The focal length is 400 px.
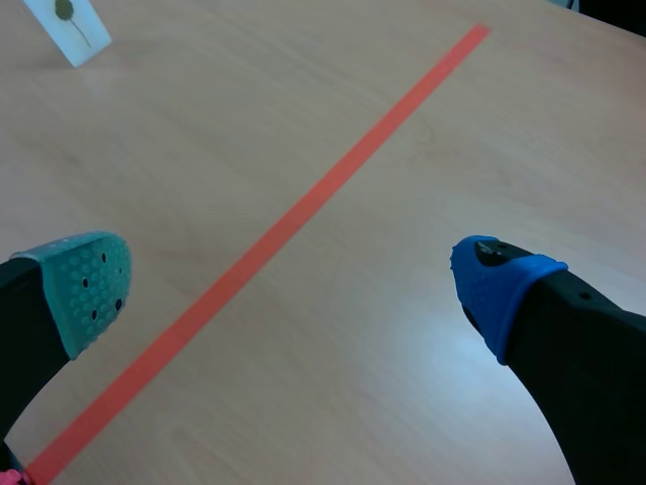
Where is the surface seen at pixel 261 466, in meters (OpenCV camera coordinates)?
(-0.045, 0.151, 0.262)

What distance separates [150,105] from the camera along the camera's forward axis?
0.419 m

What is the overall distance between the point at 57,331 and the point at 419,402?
248mm

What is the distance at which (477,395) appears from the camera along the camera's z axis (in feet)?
0.919

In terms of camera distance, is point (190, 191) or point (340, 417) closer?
point (340, 417)

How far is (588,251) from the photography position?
1.084 feet

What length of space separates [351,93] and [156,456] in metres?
0.369

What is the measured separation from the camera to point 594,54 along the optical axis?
443 mm

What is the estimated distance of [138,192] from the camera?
36.7cm

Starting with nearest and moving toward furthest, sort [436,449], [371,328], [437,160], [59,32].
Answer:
[436,449], [371,328], [437,160], [59,32]

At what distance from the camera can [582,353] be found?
0.070 metres

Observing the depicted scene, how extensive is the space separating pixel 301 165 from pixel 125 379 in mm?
232

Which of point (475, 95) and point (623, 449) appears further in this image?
point (475, 95)

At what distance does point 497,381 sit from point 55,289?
0.285m

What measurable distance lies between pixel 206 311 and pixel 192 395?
0.063m

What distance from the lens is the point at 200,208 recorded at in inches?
14.07

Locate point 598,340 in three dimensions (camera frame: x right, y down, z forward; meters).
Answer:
(0.045, 0.017, 0.066)

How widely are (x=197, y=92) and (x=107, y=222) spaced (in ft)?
0.564

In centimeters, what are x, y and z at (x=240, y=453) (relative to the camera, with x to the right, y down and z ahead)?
(-6.0, 14.5, 26.6)

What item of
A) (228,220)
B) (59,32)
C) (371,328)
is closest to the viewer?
(371,328)

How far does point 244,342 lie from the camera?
301 millimetres

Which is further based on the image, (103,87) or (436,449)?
(103,87)

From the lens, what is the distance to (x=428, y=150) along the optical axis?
1.258ft
